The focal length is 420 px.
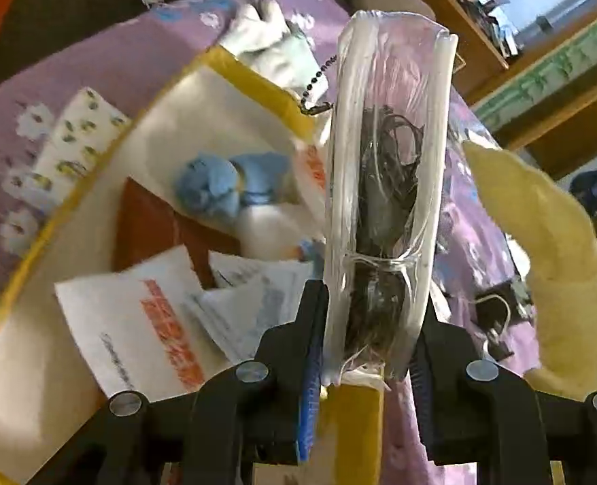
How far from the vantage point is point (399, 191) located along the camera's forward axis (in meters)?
0.095

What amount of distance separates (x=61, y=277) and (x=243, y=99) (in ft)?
0.623

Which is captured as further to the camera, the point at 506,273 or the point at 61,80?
the point at 506,273

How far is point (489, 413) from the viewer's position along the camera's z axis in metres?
0.069

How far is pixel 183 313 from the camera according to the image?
0.179 m

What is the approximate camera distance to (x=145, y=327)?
0.161 metres

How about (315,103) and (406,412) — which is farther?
(315,103)

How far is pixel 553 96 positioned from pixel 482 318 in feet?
4.166

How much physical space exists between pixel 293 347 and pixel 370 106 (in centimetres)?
5.8

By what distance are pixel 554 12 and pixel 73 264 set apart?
5.226 feet

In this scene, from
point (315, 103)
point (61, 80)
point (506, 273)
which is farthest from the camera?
point (506, 273)

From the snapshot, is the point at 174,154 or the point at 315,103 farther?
the point at 315,103

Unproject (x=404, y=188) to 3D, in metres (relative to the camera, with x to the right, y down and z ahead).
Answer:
(0.024, -0.012, 0.094)

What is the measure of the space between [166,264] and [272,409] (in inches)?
4.95

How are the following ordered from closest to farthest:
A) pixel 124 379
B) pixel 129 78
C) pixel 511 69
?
pixel 124 379 → pixel 129 78 → pixel 511 69

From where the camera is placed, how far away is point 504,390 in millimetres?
71

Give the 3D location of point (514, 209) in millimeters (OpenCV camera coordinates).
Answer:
(87, -12, 153)

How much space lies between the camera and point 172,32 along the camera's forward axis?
299 mm

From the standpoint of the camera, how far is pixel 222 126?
11.40 inches

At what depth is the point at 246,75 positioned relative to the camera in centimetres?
28.8

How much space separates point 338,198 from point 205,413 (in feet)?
0.179

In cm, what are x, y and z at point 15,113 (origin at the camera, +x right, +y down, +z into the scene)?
(-16.8, -6.7, 19.5)

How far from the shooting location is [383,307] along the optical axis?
9.9cm
